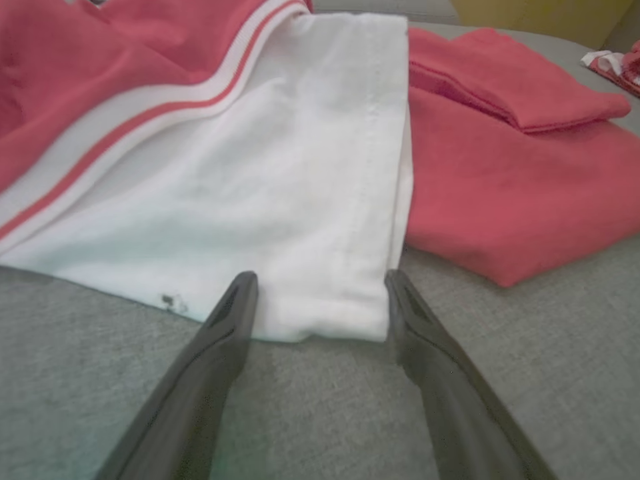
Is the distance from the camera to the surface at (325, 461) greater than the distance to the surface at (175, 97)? no
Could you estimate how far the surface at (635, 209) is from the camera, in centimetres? 14.2 centimeters
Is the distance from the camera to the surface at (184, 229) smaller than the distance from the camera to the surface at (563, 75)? yes
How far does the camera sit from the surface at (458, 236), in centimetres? 10.9 centimeters
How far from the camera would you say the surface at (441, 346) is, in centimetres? 7.5 centimeters
